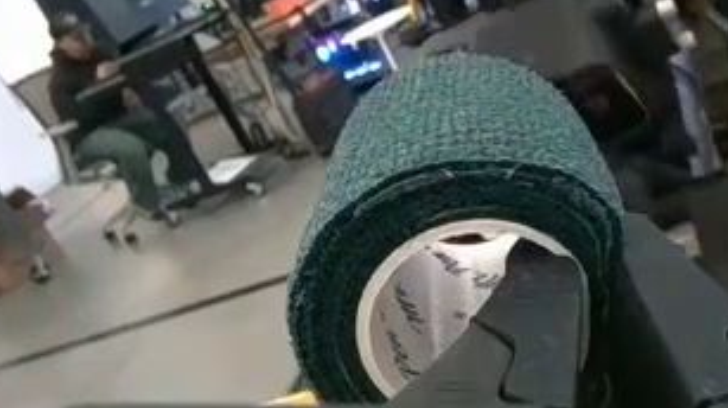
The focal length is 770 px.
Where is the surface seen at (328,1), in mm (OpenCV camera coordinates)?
(-205, -1230, 4687)

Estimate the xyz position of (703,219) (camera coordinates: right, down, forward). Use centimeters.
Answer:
(10.2, 0.5, 21.9)

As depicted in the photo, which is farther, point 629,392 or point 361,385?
point 361,385

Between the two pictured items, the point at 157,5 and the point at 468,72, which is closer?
the point at 468,72

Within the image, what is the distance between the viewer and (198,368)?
306.6 cm

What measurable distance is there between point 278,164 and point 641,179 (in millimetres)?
4706

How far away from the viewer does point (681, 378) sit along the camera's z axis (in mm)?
62

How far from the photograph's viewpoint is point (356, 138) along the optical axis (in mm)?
117

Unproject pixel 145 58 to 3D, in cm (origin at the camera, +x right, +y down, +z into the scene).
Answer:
(-114.2, -79.6, 437.0)

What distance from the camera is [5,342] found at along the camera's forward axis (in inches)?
173.28

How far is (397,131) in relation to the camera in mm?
108

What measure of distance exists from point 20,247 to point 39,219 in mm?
191

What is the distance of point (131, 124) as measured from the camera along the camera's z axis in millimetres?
4619

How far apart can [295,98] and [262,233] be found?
831 mm

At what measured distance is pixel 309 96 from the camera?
4388mm

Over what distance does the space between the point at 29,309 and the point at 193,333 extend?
68.84 inches

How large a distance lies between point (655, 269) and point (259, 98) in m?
4.68

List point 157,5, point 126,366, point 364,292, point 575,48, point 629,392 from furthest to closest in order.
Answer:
point 157,5
point 126,366
point 575,48
point 364,292
point 629,392

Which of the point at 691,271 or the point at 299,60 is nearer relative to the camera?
the point at 691,271

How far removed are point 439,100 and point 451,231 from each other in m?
0.02

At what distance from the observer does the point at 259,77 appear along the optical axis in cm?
453.8

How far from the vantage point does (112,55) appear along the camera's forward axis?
438.9 cm

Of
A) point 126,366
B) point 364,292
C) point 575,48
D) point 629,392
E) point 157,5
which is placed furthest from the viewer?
point 157,5
